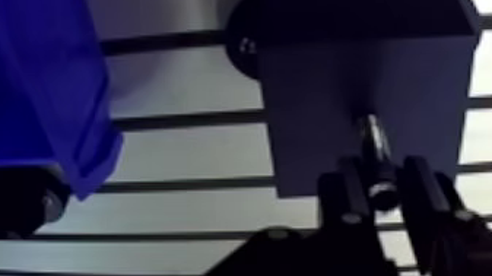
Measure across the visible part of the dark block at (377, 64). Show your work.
Real size: about 7.5 cm
Opposite edges: (258, 82), (475, 50)
Size in the image = sqrt((475 - 258)^2 + (82 - 50)^2) = 219 px
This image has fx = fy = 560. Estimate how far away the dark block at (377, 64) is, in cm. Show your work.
Depth = focal length * real size / size in the image = 560 * 7.5 / 219 = 19.2 cm
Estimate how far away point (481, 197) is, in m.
0.335
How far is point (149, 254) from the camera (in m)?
0.379
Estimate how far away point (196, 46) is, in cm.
26.8
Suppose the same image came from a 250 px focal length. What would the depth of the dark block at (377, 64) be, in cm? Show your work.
Depth = focal length * real size / size in the image = 250 * 7.5 / 219 = 8.6 cm
